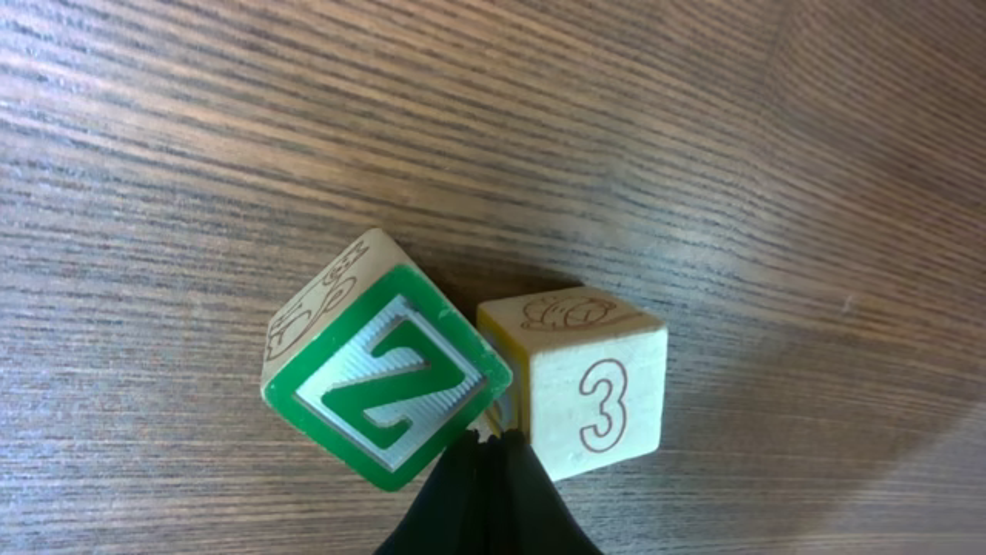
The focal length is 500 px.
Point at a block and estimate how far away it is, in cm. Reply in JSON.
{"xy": [381, 376], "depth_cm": 7.8}
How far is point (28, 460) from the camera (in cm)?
9.1
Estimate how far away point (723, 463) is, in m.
0.16
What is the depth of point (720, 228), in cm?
13.4
